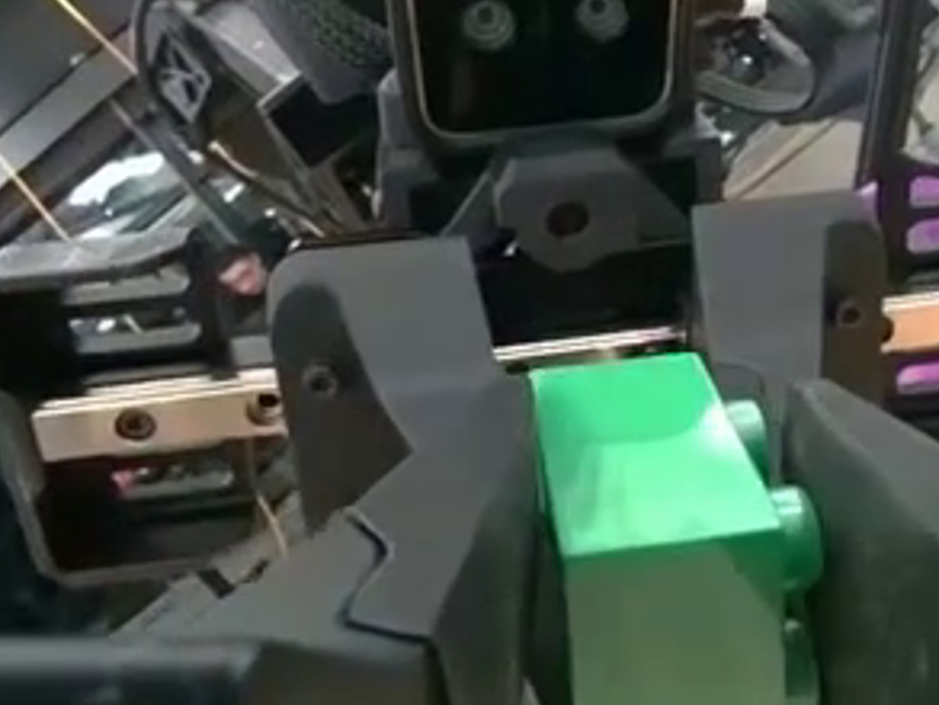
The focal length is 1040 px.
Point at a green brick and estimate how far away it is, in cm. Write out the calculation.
Location: (658, 498)
Edge pixels: (569, 602), (783, 576)
Size in the image = sqrt((783 - 569)^2 + (602 - 576)^2) = 216 px
Actual size: about 1.8 cm
Depth = focal length * actual size / size in the image = 1040 * 1.8 / 216 = 8.7 cm
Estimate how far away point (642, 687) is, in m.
0.091
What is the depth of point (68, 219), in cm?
459.3
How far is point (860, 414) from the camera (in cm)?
9.5
